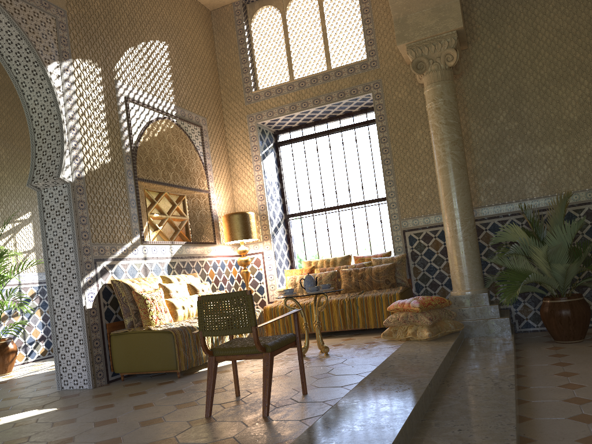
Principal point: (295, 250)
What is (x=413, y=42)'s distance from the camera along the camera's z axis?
963cm

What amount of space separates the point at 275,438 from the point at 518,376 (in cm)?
393

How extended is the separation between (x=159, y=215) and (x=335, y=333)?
4.27 meters

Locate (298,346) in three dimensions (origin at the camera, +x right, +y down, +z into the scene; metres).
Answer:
(0.02, 1.04, 5.54)

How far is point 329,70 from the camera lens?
1135cm

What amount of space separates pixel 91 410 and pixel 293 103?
26.4 ft

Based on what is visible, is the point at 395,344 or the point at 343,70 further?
the point at 343,70

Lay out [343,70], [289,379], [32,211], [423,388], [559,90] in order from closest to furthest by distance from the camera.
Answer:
[423,388] → [289,379] → [559,90] → [343,70] → [32,211]

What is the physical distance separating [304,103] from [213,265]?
4179mm

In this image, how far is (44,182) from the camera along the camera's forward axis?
7.72 m

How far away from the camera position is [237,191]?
1229 cm

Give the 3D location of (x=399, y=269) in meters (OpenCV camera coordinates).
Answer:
(2.08, 0.37, 10.29)

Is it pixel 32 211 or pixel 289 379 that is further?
pixel 32 211

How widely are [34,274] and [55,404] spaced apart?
711 cm

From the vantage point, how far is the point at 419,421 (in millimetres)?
4639

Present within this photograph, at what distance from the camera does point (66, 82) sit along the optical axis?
7.94m

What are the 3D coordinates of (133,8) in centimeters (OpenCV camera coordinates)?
(-310, -461, 974)

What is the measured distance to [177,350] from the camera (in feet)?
24.3

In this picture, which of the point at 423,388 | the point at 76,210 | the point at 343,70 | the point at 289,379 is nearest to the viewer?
the point at 423,388

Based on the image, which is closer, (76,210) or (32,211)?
(76,210)

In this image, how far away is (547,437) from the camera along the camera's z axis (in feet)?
14.4

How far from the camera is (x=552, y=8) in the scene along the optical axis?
31.7 feet

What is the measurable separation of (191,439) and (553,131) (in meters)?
8.70
